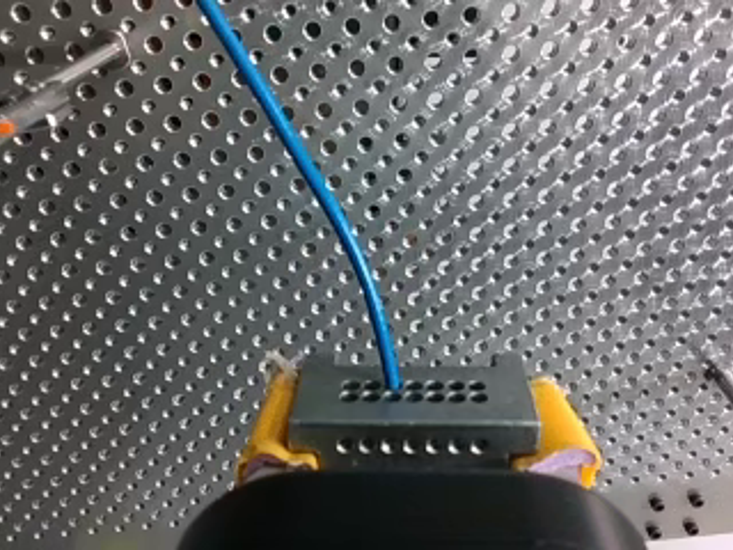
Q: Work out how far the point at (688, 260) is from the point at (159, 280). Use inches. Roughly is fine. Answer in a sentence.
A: The real-world distance between the point at (688, 260) and the point at (159, 280) is approximately 13 inches.
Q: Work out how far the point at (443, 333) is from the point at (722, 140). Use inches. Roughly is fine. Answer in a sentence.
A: The real-world distance between the point at (443, 333) and the point at (722, 140) is approximately 8 inches.
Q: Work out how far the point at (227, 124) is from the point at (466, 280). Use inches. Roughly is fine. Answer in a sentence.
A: The real-world distance between the point at (227, 124) and the point at (466, 280) is approximately 6 inches.
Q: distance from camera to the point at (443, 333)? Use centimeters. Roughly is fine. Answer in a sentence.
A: The camera sees the point at (443, 333) at a depth of 44 centimeters.
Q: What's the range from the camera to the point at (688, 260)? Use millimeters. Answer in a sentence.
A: The range from the camera to the point at (688, 260) is 412 millimeters.
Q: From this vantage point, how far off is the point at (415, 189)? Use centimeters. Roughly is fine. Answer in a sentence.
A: In camera coordinates, the point at (415, 189) has a depth of 39 centimeters.
